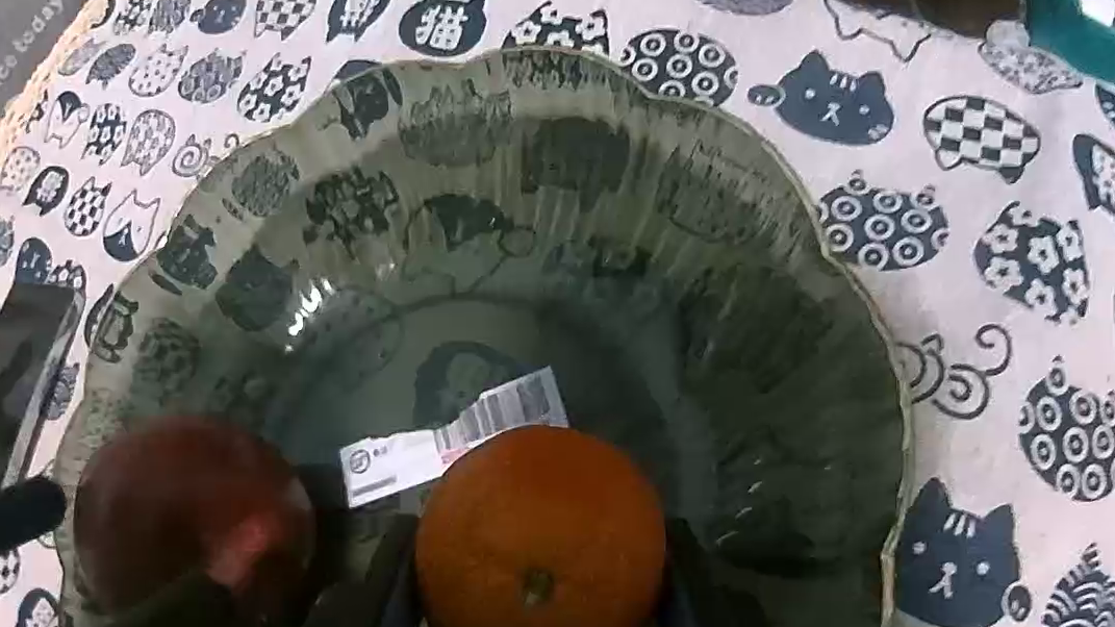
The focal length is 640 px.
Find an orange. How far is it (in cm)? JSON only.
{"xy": [538, 549], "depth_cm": 9.1}
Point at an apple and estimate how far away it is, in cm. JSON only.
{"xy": [185, 493], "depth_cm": 15.0}
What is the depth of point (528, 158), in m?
0.214
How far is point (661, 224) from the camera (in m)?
0.190
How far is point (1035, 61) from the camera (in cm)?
15.5
